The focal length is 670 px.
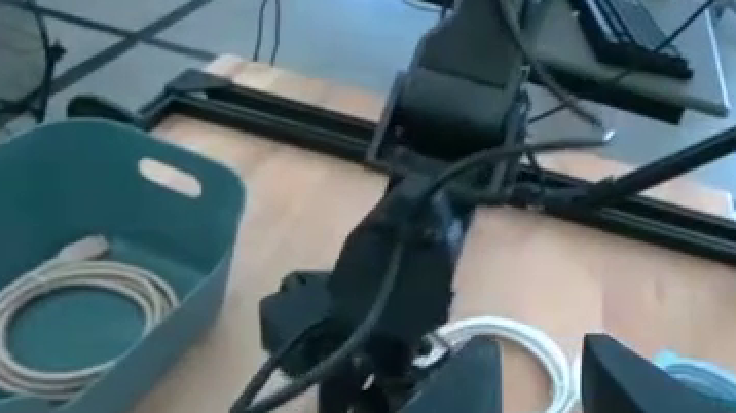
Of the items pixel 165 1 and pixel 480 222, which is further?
pixel 165 1

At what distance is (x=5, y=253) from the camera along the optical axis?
571mm

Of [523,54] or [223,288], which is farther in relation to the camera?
[223,288]

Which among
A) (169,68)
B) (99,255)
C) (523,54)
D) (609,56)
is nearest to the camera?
(523,54)

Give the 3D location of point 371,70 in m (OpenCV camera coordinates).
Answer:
(0.025, -0.587, 2.965)

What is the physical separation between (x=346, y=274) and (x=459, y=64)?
14.3 cm

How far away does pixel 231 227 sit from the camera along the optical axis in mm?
577

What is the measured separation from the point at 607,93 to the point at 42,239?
788mm

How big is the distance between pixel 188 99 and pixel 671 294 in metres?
0.609

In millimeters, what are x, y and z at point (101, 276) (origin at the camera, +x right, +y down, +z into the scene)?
(-220, 60, 599)

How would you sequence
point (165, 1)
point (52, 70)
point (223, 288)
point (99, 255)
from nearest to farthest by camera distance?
point (223, 288) < point (99, 255) < point (52, 70) < point (165, 1)

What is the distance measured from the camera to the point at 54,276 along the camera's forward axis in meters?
0.589

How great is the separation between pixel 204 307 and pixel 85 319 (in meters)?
0.105

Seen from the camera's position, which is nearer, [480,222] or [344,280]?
[344,280]

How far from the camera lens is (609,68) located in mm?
1009

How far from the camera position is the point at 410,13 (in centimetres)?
358.1

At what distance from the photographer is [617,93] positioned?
3.296ft

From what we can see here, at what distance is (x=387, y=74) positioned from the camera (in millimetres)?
2947

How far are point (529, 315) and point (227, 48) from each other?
2.617 m

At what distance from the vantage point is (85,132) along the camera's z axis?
597mm

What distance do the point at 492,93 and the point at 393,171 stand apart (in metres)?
0.074

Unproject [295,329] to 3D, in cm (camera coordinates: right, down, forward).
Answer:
(-3.9, 6.8, 37.6)

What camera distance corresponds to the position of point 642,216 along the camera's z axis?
2.575 ft
